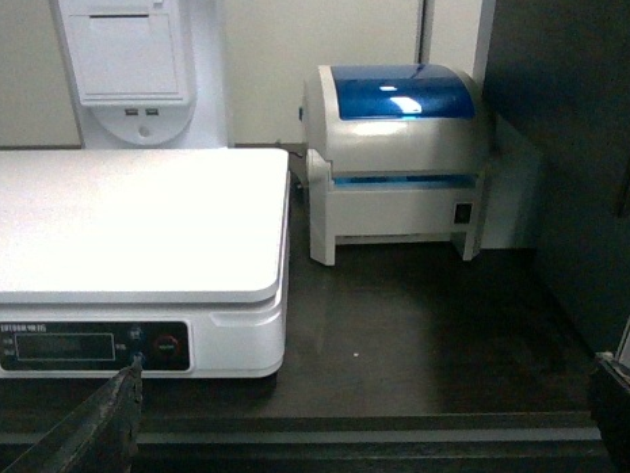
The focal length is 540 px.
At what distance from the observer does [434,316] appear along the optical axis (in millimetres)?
480

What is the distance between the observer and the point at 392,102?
1.650ft

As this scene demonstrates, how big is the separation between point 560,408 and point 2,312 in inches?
15.23

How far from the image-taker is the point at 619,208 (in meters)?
0.281

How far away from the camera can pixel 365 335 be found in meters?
0.455

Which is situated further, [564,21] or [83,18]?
[83,18]

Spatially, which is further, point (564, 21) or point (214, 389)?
point (214, 389)

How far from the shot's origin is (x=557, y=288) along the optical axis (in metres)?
0.495

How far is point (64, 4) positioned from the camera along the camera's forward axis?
562mm

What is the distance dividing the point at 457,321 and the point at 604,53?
0.249 m

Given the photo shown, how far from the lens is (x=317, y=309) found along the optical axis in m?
0.488

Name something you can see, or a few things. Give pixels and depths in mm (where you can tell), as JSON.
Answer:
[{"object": "dark cabinet", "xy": [602, 84], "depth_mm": 298}, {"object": "scale", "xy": [81, 213]}]

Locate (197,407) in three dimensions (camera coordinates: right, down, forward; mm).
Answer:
(-83, 120, 377)

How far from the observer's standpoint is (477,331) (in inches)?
18.16

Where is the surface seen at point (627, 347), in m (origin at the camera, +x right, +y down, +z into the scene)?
(0.226, 0.081, 0.392)

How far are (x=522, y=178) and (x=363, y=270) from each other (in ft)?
0.581

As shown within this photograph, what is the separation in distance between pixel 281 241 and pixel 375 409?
143 millimetres

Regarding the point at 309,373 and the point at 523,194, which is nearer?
the point at 309,373
